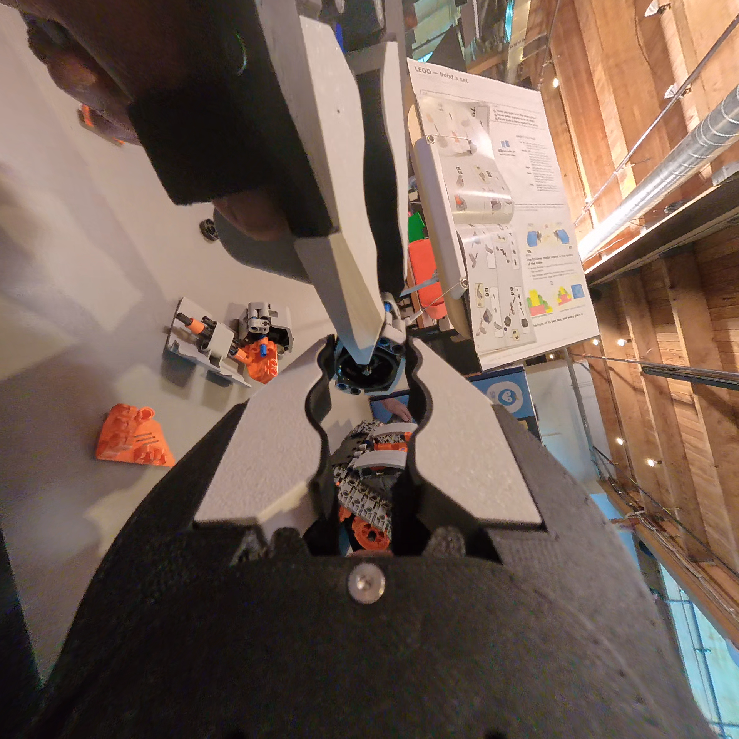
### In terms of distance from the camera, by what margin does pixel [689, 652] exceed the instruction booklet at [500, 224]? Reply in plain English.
Pixel [689, 652] is more remote from the camera than the instruction booklet at [500, 224] by 440.4 centimeters.

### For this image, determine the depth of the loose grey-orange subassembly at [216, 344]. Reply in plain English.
By my estimate, the loose grey-orange subassembly at [216, 344] is 21.1 centimeters from the camera.

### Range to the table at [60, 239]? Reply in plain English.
The distance from the camera to the table at [60, 239] is 15.2 centimeters.

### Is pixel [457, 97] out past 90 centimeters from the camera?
Nope.

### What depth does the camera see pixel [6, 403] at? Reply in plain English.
The z-distance from the camera to pixel [6, 403] is 12.2 centimeters.

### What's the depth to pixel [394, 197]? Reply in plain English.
Pixel [394, 197] is at a depth of 12.4 centimeters.

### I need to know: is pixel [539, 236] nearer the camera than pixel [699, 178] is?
Yep.

